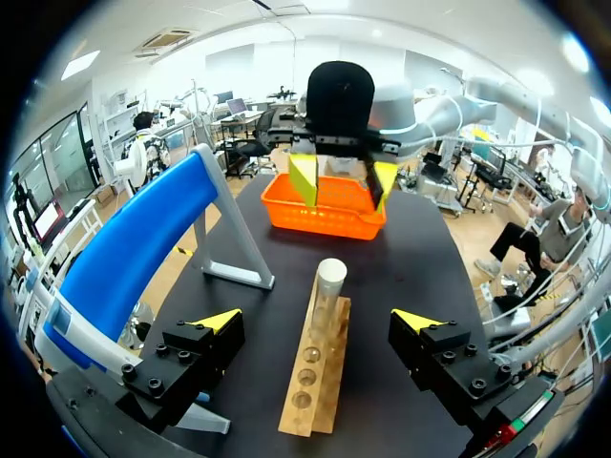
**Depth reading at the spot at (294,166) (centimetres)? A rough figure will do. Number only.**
17

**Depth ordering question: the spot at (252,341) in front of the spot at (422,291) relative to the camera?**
yes

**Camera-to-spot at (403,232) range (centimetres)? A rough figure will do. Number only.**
53

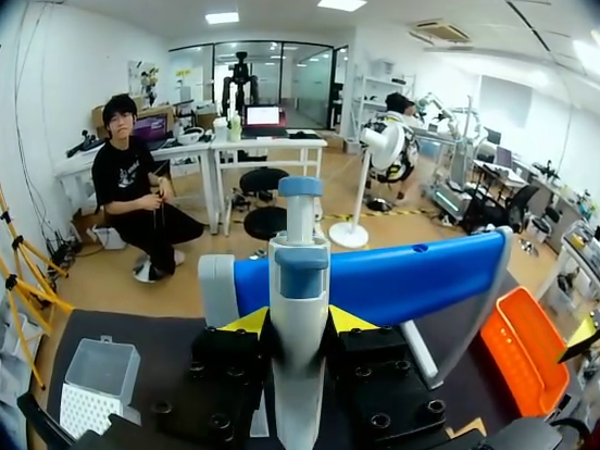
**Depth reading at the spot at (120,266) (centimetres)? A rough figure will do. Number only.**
138

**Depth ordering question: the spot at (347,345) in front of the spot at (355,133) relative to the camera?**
yes

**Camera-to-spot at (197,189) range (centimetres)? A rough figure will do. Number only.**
246

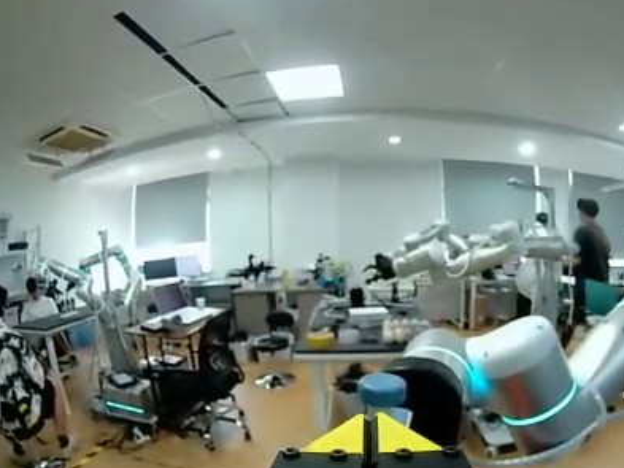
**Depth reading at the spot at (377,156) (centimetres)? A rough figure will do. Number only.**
481

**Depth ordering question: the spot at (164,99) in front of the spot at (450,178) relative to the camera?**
yes

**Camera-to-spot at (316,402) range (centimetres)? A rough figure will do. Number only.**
144

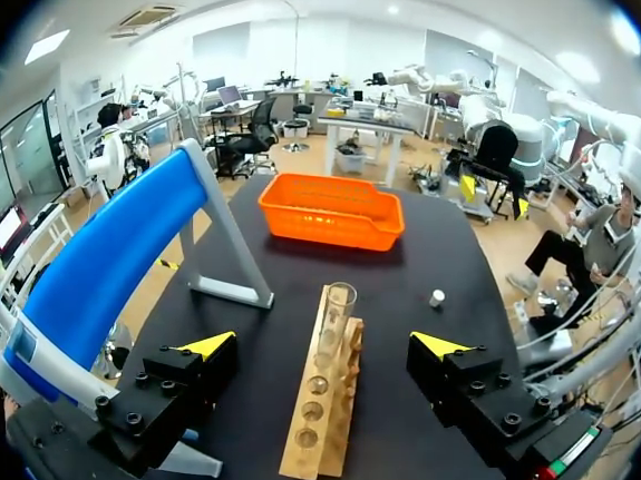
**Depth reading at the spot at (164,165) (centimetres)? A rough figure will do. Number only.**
19

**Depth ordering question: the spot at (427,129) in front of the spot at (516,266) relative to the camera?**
no

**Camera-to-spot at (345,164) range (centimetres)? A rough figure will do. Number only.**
241

